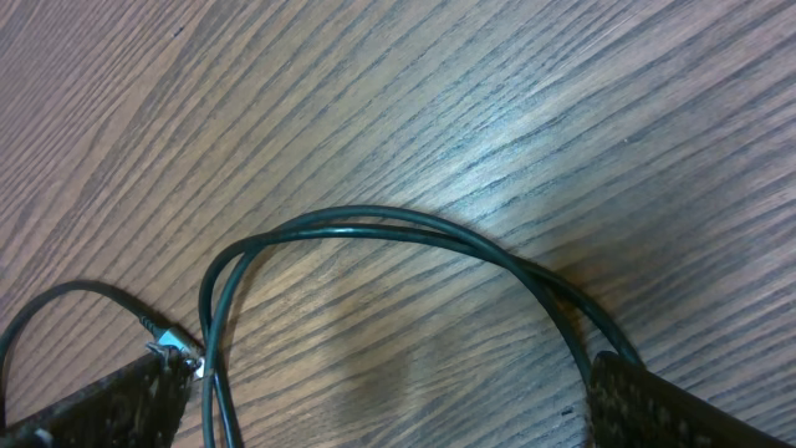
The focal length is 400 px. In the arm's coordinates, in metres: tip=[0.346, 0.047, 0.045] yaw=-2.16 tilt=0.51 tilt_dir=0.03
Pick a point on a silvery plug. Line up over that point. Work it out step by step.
Silvery plug: pixel (169, 339)
Where the gripper would land: (441, 316)
Error right in the picture: about -0.128 m
Error up in the picture: about -0.022 m
Picture right, in the arm's axes = (cos(yaw), sin(yaw)) = (cos(-2.16), sin(-2.16)) = (-0.556, -0.831)
Picture up, in the arm's axes = (-sin(yaw), cos(yaw)) = (0.831, -0.556)
Move = error right * picture right + error up * picture up = -0.128 * (-0.556, -0.831) + (-0.022) * (0.831, -0.556) = (0.053, 0.119) m
New position = tip + move = (0.346, 0.047) + (0.053, 0.119) = (0.399, 0.166) m
Distance to move = sqrt(0.053^2 + 0.119^2) = 0.130 m
Lined up before the move (within 0.02 m)? 0.130 >= 0.02, so no
